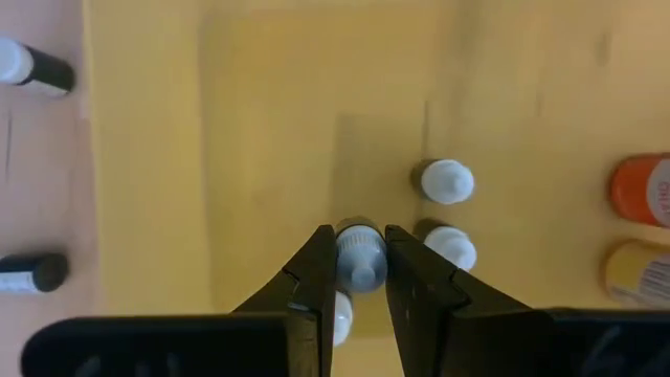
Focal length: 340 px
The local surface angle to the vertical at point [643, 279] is 0 deg.
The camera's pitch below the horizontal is 88 deg.
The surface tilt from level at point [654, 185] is 88 deg.
